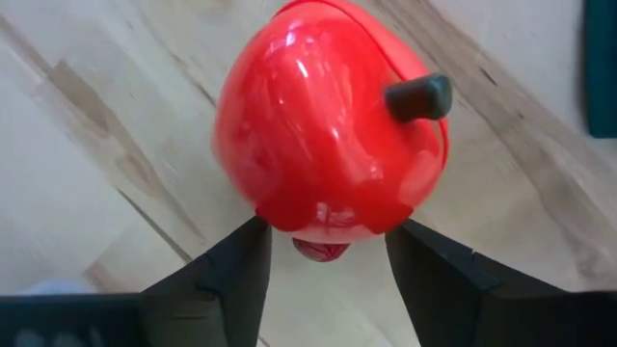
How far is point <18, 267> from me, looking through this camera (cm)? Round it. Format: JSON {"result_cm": 14}
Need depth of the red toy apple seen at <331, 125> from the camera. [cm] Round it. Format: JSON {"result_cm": 6}
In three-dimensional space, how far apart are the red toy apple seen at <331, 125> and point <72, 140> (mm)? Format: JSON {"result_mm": 121}
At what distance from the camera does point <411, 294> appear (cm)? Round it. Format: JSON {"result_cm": 9}
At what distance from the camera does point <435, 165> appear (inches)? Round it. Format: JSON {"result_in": 3}
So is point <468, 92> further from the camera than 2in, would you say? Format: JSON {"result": true}
